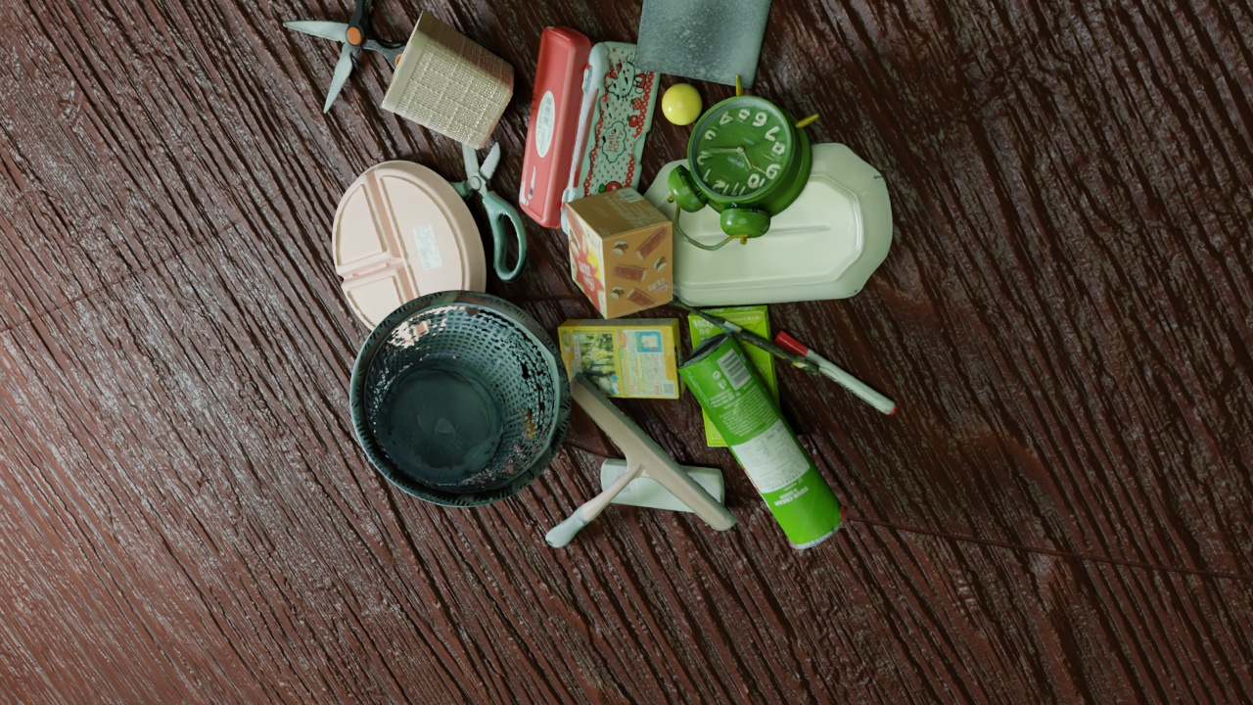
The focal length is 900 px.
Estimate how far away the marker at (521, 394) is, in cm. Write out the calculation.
Edges: (520, 350), (527, 437)
Physical size across the view ≈ 10.6 cm
Size in pixels = √((527 - 520)² + (437 - 350)²) = 87 px
Distance from the camera = focal length × physical size / size in pixels = 900 × 10.6 / 87 = 109.7 cm
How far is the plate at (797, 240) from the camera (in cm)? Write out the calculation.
Edges: (673, 244), (893, 217)
Physical size across the view ≈ 22.6 cm
Size in pixels = √((893 - 673)² + (244 - 217)²) = 222 px
Distance from the camera = focal length × physical size / size in pixels = 900 × 22.6 / 222 = 91.6 cm
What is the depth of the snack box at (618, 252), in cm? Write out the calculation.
Edges: (619, 189), (619, 317)
Physical size across the view ≈ 13.1 cm
Size in pixels = 317 - 189 = 128 px
Distance from the camera = focal length × physical size / size in pixels = 900 × 13.1 / 128 = 92.1 cm
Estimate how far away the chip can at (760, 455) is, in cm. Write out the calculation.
Edges: (702, 343), (825, 539)
Physical size across the view ≈ 24.3 cm
Size in pixels = √((825 - 702)² + (539 - 343)²) = 231 px
Distance from the camera = focal length × physical size / size in pixels = 900 × 24.3 / 231 = 94.7 cm
